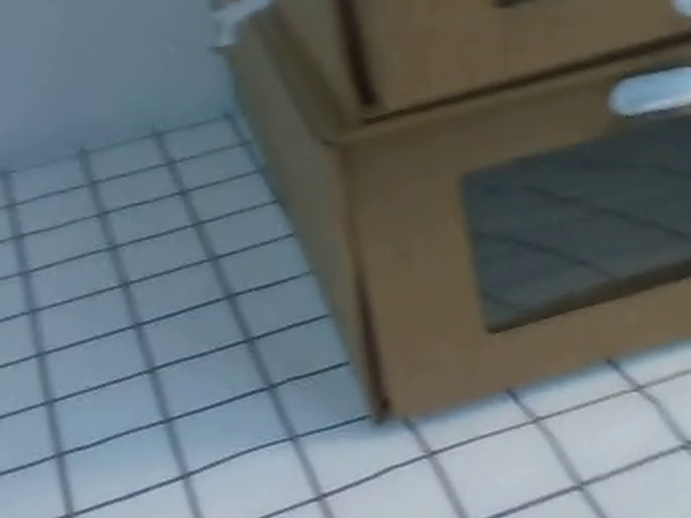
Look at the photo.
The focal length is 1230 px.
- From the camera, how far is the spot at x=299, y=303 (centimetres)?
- about 58.6 centimetres
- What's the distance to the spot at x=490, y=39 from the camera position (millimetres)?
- about 416 millimetres
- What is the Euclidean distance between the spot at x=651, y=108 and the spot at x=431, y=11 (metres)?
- about 0.103 metres
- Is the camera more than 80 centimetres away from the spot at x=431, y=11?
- no
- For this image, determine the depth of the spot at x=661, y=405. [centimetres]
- about 49.4 centimetres
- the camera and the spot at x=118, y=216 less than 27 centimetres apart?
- no
